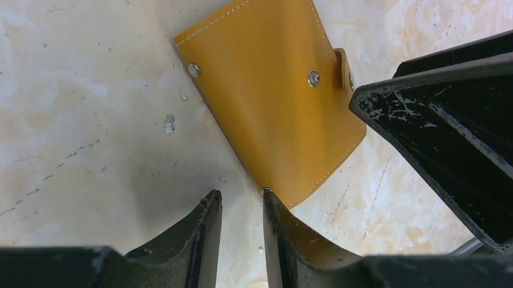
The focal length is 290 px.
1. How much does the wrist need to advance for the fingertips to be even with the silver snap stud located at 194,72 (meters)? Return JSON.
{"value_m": 0.036}
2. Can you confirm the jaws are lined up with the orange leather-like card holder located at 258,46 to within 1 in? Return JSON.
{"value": false}
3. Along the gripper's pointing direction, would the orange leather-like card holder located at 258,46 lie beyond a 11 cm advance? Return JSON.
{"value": false}
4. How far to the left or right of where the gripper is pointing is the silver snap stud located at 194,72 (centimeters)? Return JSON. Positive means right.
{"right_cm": -2.1}
